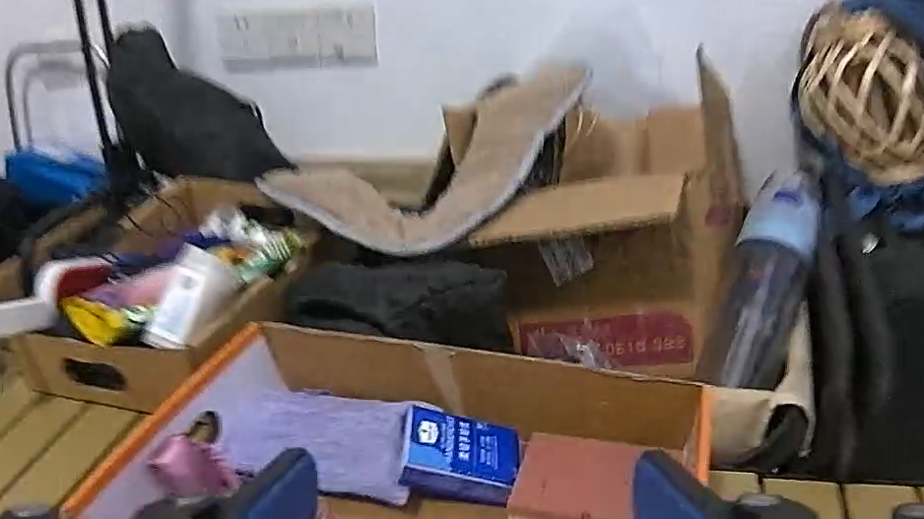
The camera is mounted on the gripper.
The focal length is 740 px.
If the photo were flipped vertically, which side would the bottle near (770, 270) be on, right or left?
Right

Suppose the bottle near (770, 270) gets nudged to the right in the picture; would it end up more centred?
No

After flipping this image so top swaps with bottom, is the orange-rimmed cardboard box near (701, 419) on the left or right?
Right

